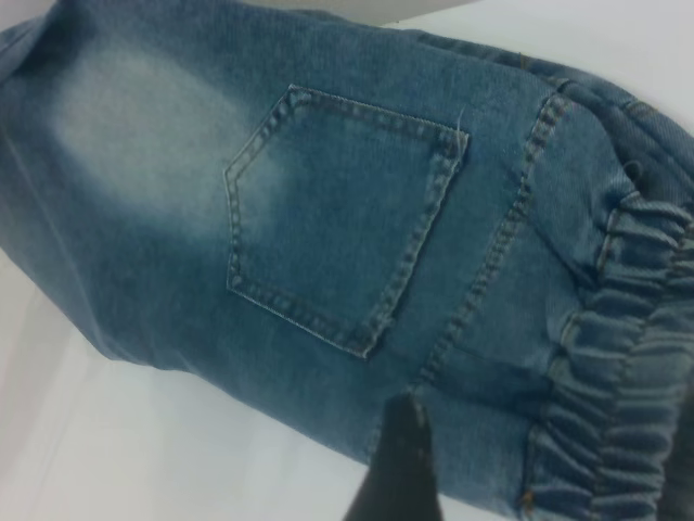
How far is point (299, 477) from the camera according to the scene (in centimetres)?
34.9

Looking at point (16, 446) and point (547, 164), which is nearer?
point (547, 164)

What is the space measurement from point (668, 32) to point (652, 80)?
2.6 centimetres

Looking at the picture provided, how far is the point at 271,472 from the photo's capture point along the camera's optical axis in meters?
0.361

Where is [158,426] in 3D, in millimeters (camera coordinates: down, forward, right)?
(100, 417, -115)

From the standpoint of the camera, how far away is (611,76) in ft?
1.111

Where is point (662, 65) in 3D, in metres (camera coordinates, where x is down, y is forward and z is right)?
(-0.097, 0.323, 0.155)

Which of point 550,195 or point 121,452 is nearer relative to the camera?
point 550,195

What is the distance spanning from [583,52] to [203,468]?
0.313 meters

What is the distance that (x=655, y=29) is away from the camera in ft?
1.084

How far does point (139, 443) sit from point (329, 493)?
0.151 meters

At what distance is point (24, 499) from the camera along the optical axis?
1.564 ft

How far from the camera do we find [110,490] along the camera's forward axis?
16.79 inches

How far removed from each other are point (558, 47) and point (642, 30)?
0.141 feet

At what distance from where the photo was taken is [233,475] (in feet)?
1.227

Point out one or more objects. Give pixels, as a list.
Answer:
- pocket (337, 217)
- waistband (622, 358)

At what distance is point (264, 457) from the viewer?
14.42 inches
